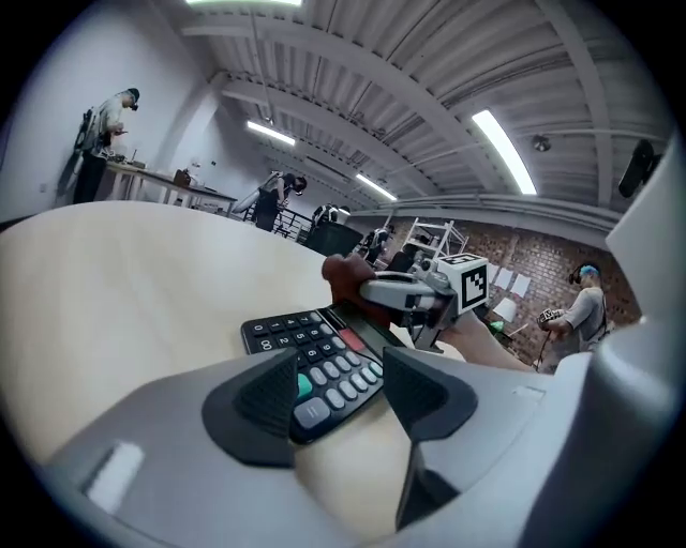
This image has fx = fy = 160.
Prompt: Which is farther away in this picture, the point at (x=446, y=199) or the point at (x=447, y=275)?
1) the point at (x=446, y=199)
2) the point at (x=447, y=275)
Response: 1)

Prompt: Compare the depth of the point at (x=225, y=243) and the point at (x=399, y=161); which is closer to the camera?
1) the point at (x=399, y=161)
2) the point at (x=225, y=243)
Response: 2)

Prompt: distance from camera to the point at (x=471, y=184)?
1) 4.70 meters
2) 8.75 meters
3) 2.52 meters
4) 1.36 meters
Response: 3)

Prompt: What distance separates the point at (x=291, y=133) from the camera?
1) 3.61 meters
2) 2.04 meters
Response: 1)

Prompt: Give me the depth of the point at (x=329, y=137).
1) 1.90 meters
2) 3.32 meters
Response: 2)

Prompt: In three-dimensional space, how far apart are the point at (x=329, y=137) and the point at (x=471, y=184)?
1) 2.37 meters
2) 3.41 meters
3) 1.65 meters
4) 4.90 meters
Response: 2)

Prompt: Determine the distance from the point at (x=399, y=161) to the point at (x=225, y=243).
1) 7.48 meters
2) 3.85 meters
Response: 2)

